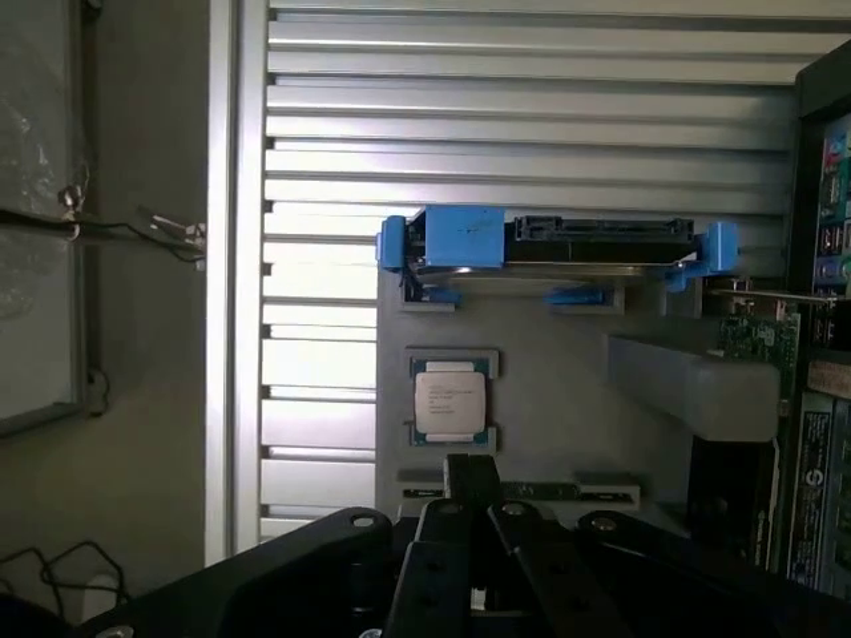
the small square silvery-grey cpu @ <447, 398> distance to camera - 0.316 metres.
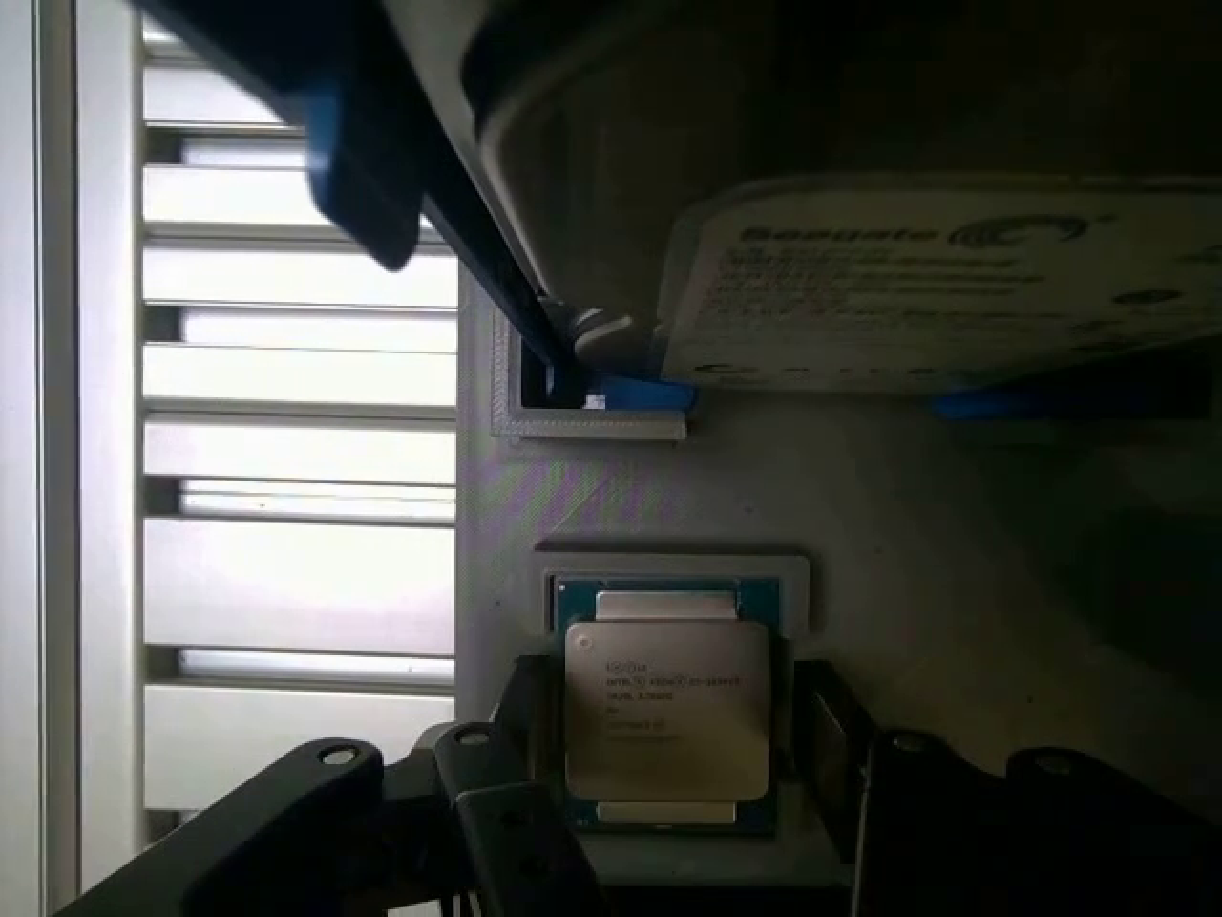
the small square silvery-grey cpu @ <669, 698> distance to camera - 0.151 metres.
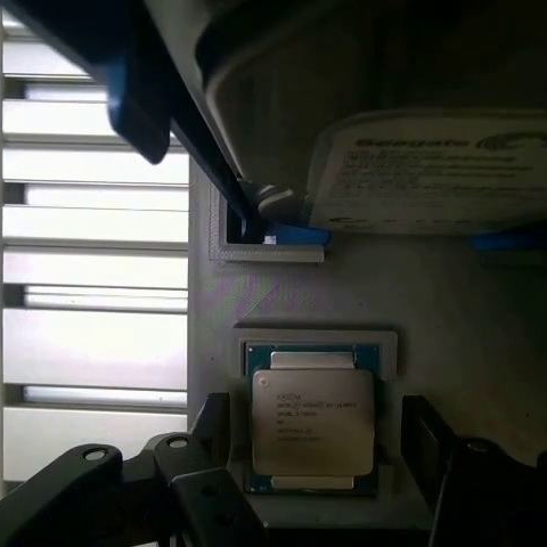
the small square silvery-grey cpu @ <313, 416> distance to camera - 0.153 metres.
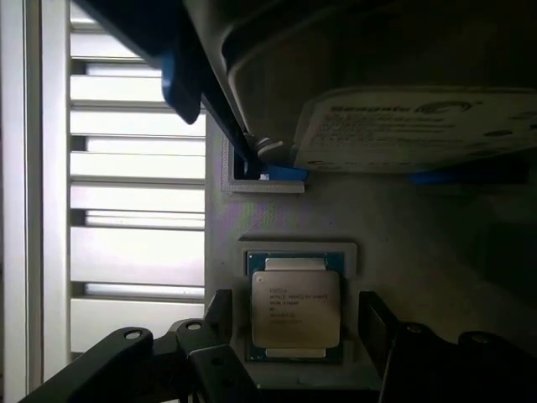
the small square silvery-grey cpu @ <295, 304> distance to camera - 0.156 metres.
